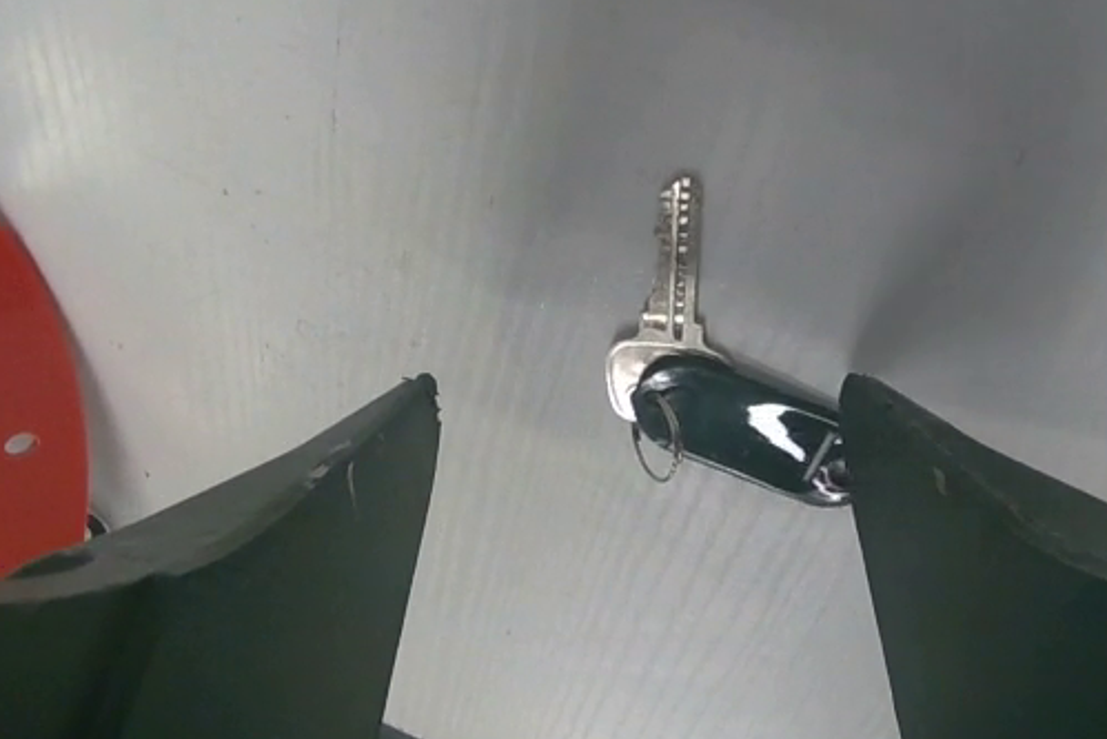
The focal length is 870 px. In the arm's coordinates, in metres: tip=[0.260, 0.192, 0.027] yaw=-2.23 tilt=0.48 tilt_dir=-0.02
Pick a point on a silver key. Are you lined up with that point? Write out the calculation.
Silver key: pixel (671, 329)
Where the gripper would land: (669, 341)
Offset right in the image ≈ 0.000 m
Offset up in the image ≈ 0.003 m
Image right, in the arm's axes = (cos(yaw), sin(yaw)) = (cos(-2.23), sin(-2.23)) = (-0.612, -0.790)
Image up, in the arm's axes = (-sin(yaw), cos(yaw)) = (0.790, -0.612)
Move = offset right × image right + offset up × image up = 0.000 × (-0.612, -0.790) + 0.003 × (0.790, -0.612) = (0.002, -0.002) m
Goal = tip + move = (0.260, 0.192) + (0.002, -0.002) = (0.262, 0.190) m
Distance to move = √(0.002² + (-0.002)²) = 0.003 m
Lined up (within 0.02 m)? 0.003 < 0.02, so yes
